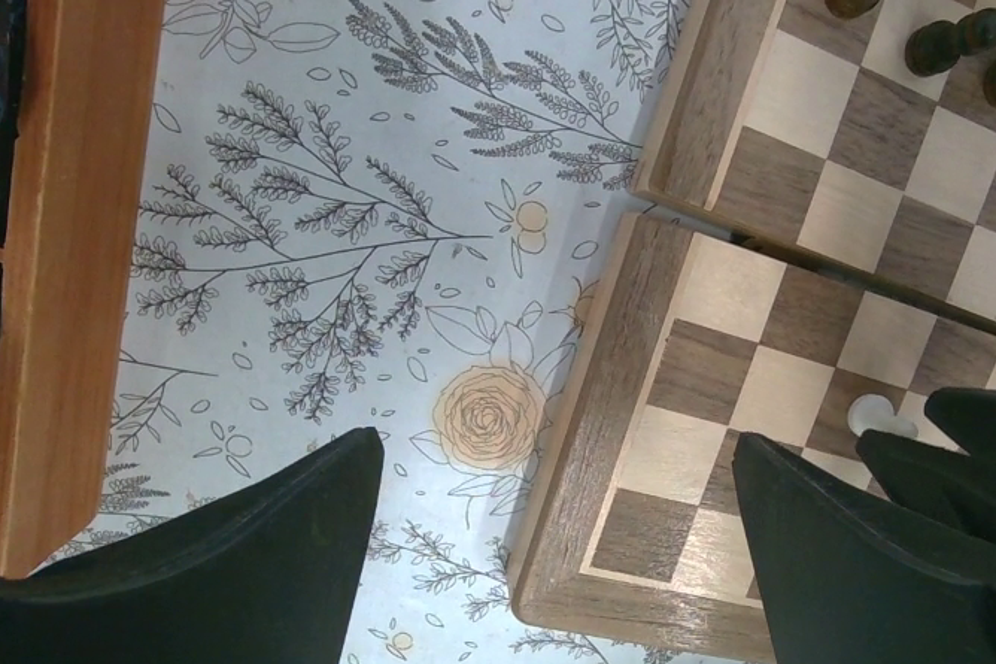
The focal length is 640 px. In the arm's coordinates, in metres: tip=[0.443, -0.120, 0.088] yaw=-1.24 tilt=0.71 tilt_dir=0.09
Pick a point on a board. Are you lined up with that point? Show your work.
Board: pixel (598, 433)
Going straight down, the gripper lands at: (518, 374)
Offset right in the image ≈ 0.024 m
Offset up in the image ≈ -0.014 m
Image right, in the arm's axes = (cos(yaw), sin(yaw)) = (cos(-1.24), sin(-1.24)) = (0.325, -0.946)
Image up, in the arm's axes = (-sin(yaw), cos(yaw)) = (0.946, 0.325)
Move = offset right · image right + offset up · image up = 0.024 · (0.325, -0.946) + (-0.014) · (0.946, 0.325) = (-0.005, -0.027) m
Target = tip + move = (0.443, -0.120) + (-0.005, -0.027) = (0.438, -0.147) m
Length of the move = √((-0.005)² + (-0.027)²) = 0.027 m
Lined up (within 0.02 m)? 0.027 ≥ 0.02, so no
